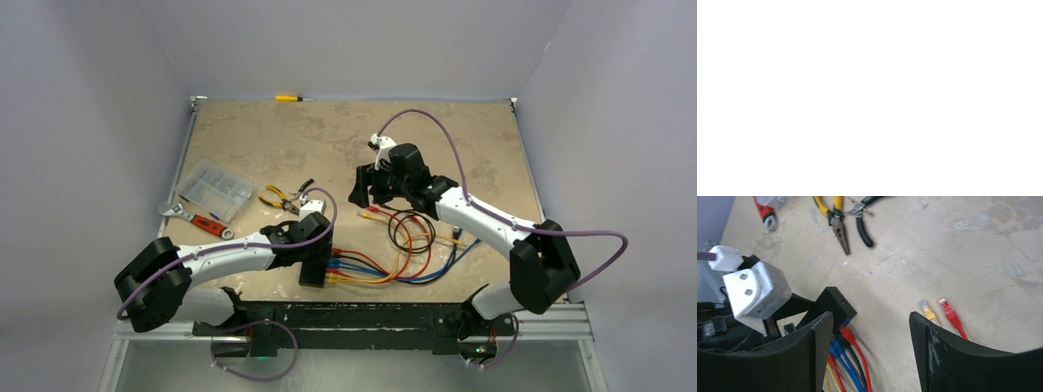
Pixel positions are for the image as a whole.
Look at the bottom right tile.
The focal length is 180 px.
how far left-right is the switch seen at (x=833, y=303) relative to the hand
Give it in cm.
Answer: 6.4 cm left
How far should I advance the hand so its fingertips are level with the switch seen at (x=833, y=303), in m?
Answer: 0.113 m
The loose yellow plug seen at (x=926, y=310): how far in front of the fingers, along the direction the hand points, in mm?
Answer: 75 mm
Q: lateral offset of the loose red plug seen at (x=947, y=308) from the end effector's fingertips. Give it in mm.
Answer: 103 mm right
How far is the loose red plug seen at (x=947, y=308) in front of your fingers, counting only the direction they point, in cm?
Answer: 7.0 cm
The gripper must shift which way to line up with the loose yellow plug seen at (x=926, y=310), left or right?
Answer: right
